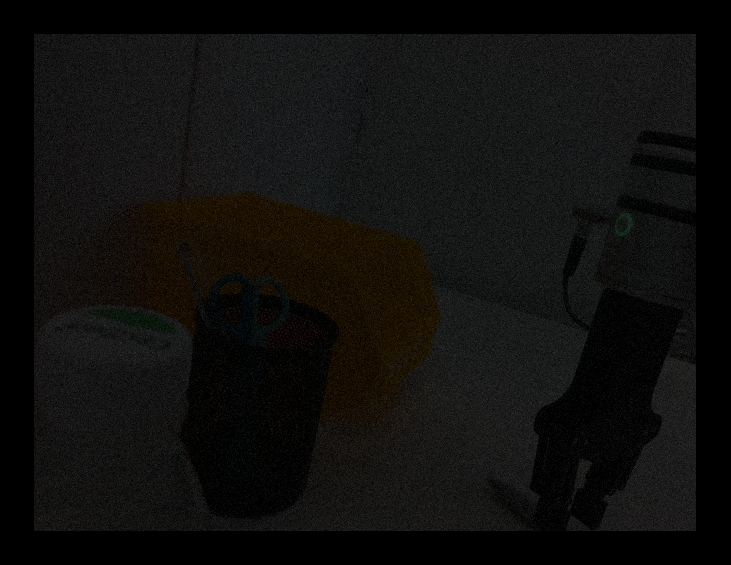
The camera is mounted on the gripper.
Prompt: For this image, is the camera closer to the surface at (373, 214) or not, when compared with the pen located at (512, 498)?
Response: no

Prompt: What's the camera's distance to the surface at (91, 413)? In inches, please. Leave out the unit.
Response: 5.4

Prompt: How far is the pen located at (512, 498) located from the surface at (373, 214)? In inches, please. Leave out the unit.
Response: 23.2

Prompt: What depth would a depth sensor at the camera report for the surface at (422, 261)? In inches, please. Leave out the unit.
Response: 22.0

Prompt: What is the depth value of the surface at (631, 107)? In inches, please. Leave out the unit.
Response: 30.9

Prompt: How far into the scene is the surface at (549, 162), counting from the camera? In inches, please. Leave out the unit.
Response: 32.8

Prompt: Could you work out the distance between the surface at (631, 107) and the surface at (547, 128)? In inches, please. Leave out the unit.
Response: 4.0

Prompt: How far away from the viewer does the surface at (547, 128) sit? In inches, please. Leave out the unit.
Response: 32.5

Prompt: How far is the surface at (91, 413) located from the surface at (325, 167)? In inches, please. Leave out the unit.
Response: 29.0

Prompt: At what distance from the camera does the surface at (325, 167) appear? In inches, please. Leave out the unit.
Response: 33.4

